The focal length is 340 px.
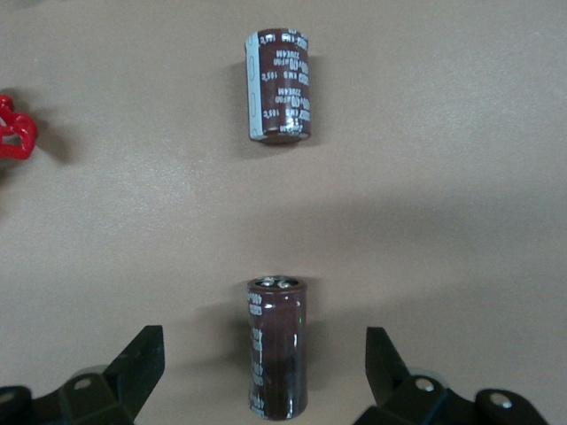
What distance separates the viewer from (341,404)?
7.35 inches

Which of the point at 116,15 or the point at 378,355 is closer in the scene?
the point at 378,355

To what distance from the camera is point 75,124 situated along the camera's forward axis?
0.586 ft

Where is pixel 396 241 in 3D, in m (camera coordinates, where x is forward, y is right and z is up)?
(0.183, 0.059, -0.013)

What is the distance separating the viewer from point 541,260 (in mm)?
184

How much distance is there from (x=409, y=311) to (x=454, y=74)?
128 mm

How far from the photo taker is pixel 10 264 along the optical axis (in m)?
0.18

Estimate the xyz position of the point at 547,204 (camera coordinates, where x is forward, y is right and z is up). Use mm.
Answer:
(182, 140, 6)

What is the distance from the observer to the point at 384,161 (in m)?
0.18

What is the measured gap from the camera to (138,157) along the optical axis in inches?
7.07

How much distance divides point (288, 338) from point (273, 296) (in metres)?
0.02

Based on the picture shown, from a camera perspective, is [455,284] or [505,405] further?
[455,284]

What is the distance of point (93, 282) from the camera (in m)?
0.18

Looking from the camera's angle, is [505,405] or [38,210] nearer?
[505,405]

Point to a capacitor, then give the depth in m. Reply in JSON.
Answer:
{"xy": [276, 353], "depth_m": 0.157}

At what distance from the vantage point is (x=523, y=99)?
0.18 meters

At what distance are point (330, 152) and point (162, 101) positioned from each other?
92 mm

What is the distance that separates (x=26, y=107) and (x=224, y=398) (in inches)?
7.37
